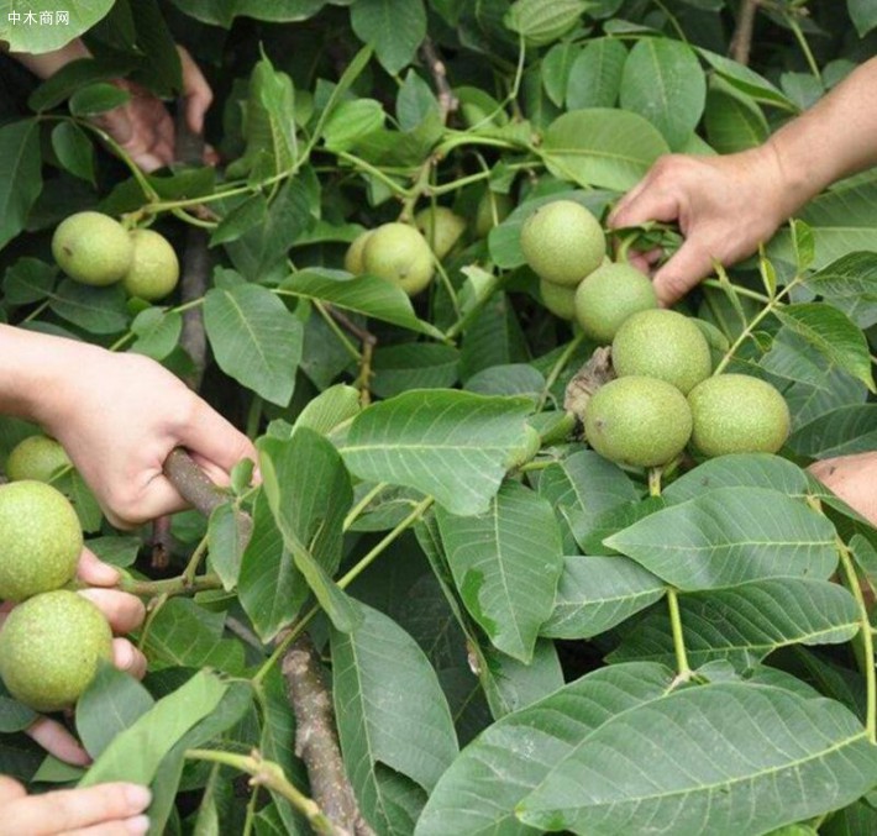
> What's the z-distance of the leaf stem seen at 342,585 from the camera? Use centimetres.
I'd say 75.5 cm.
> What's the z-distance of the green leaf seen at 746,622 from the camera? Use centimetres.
I'd say 74.2 cm.
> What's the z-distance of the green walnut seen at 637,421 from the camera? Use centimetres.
I'd say 82.0 cm.
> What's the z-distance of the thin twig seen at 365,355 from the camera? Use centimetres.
I'd say 105.0 cm.
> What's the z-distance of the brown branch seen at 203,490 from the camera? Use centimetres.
I'd say 79.8 cm.
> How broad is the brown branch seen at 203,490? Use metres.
Maybe 0.013 m.
